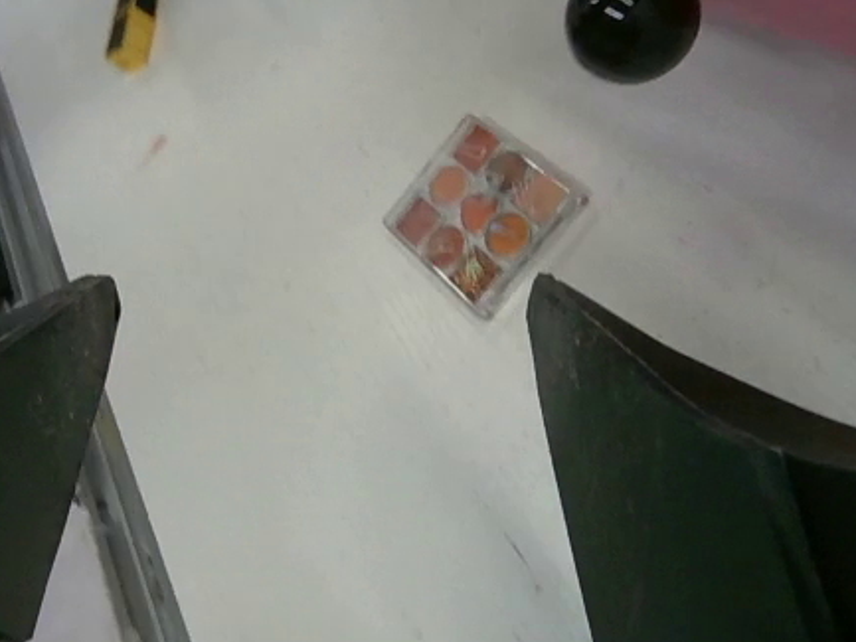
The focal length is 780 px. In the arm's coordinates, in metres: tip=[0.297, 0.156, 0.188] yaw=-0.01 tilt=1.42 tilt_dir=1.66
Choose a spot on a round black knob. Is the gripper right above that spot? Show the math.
Round black knob: at (633, 14)
Going straight down, the gripper lands at: (607, 448)
Error right in the image ≈ 0.061 m
Error up in the image ≈ 0.065 m
Image right, in the arm's axes = (cos(yaw), sin(yaw)) = (cos(-0.01), sin(-0.01)) = (1.000, -0.010)
Image up, in the arm's axes = (-sin(yaw), cos(yaw)) = (0.010, 1.000)
Move = error right * image right + error up * image up = 0.061 * (1.000, -0.010) + 0.065 * (0.010, 1.000) = (0.062, 0.064) m
New position = tip + move = (0.297, 0.156) + (0.062, 0.064) = (0.359, 0.220) m
Distance to move = sqrt(0.062^2 + 0.064^2) = 0.089 m
Lined up (within 0.02 m)? 0.089 >= 0.02, so no
